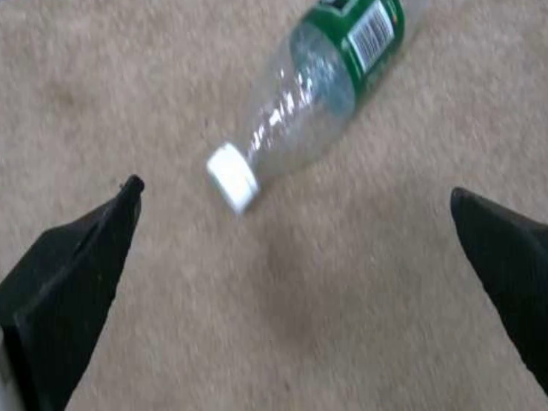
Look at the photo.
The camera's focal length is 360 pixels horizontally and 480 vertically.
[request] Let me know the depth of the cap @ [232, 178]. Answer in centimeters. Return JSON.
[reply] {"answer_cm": 21.6}
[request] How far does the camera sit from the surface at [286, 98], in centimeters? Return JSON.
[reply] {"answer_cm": 23.2}
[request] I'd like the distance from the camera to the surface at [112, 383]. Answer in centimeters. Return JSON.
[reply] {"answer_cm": 21.0}
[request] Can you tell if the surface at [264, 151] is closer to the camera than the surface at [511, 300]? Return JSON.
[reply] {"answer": false}
